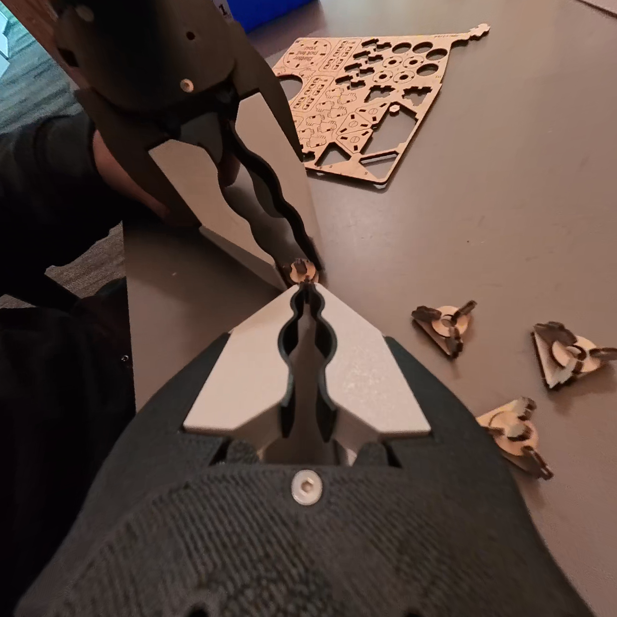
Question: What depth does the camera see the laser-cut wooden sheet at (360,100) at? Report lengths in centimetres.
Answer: 23.1 centimetres

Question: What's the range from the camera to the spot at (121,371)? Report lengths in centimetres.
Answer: 27.1 centimetres

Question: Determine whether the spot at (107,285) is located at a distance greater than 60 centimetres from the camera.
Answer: no

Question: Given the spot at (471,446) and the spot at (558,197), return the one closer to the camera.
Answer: the spot at (471,446)

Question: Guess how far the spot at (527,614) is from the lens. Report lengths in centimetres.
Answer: 3.7 centimetres

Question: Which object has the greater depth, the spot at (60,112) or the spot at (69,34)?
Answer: the spot at (60,112)

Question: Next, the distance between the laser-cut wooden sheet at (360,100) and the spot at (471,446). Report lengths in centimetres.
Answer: 27.7 centimetres

